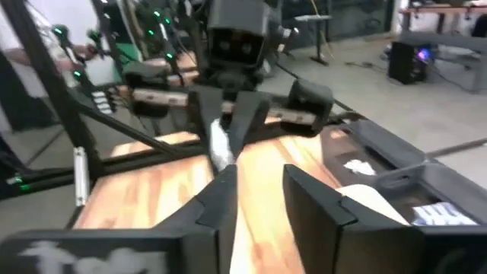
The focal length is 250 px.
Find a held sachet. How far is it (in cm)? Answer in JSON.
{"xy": [220, 144], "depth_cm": 17.4}
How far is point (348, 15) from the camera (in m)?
4.607
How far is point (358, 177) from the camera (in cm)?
45.3
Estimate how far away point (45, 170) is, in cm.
75.2
